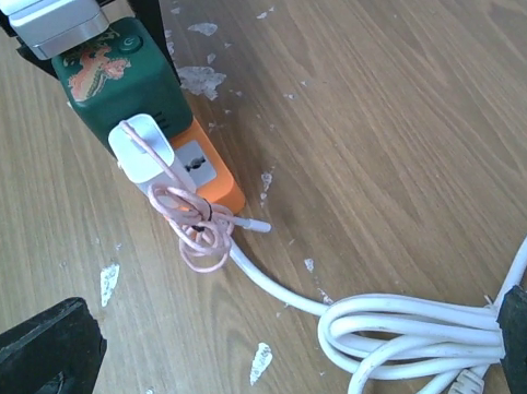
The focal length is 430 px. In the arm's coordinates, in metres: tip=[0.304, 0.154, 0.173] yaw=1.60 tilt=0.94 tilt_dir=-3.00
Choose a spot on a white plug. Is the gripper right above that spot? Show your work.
White plug: at (51, 9)
Going straight down, the gripper lands at: (344, 360)
Error right in the image ≈ -0.125 m
Error up in the image ≈ 0.153 m
Image right, in the arm's axes = (cos(yaw), sin(yaw)) = (cos(1.60), sin(1.60)) = (-0.029, 1.000)
Image up, in the arm's axes = (-sin(yaw), cos(yaw)) = (-1.000, -0.029)
Move = error right × image right + error up × image up = -0.125 × (-0.029, 1.000) + 0.153 × (-1.000, -0.029) = (-0.149, -0.129) m
New position = tip + move = (0.304, 0.154) + (-0.149, -0.129) = (0.155, 0.025) m
Length of the move = √((-0.149)² + (-0.129)²) = 0.197 m
Lined up (within 0.02 m)? 0.197 ≥ 0.02, so no
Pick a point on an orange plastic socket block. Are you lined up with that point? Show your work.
Orange plastic socket block: at (222, 191)
Going straight down, the gripper lands at: (344, 360)
Error right in the image ≈ -0.066 m
Error up in the image ≈ 0.094 m
Image right, in the arm's axes = (cos(yaw), sin(yaw)) = (cos(1.60), sin(1.60)) = (-0.029, 1.000)
Image up, in the arm's axes = (-sin(yaw), cos(yaw)) = (-1.000, -0.029)
Move = error right × image right + error up × image up = -0.066 × (-0.029, 1.000) + 0.094 × (-1.000, -0.029) = (-0.092, -0.069) m
New position = tip + move = (0.304, 0.154) + (-0.092, -0.069) = (0.212, 0.085) m
Length of the move = √((-0.092)² + (-0.069)²) = 0.115 m
Lined up (within 0.02 m)? 0.115 ≥ 0.02, so no
